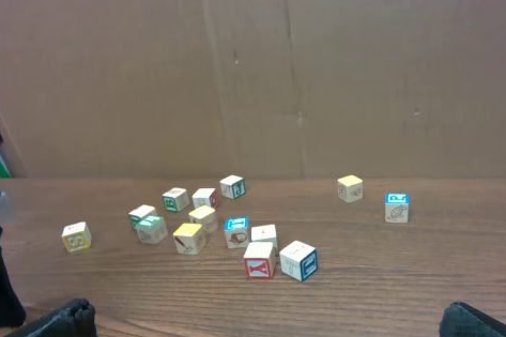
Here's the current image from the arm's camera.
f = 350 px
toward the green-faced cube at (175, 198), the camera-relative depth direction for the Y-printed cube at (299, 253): farther
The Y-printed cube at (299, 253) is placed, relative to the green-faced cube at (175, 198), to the right in this shot.
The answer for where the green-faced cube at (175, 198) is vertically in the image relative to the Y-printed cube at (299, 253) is up.
